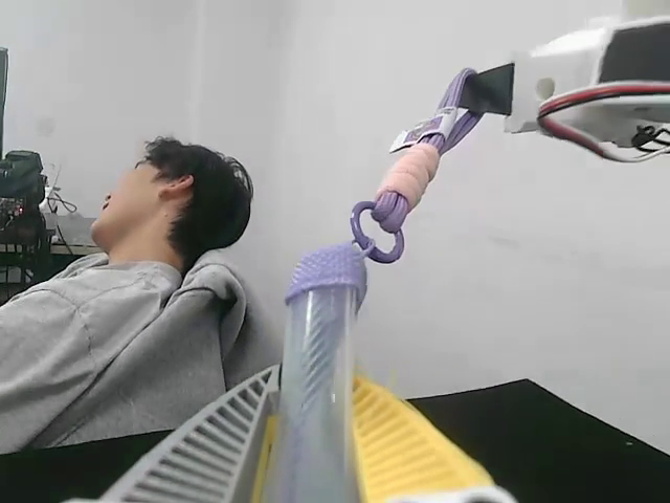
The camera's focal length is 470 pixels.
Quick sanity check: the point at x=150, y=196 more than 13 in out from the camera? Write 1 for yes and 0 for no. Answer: 1
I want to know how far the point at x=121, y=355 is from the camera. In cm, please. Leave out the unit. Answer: 51.4
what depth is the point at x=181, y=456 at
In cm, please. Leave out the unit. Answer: 11.0
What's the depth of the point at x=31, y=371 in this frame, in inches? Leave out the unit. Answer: 19.2
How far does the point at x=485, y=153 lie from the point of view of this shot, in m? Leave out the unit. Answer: 0.865
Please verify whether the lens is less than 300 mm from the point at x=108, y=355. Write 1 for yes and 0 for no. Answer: 0
